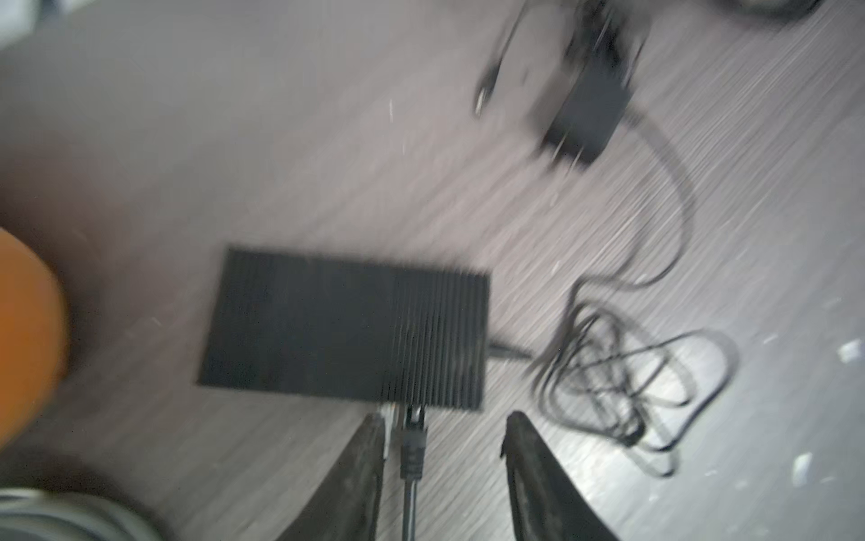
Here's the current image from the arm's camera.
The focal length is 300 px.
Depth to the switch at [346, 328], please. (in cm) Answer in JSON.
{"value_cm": 15.1}
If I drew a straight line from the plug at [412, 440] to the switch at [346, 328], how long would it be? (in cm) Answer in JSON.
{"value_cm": 6.2}
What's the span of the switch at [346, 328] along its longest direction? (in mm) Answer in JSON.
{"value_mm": 137}
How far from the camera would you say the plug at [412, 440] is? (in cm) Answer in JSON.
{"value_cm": 15.0}
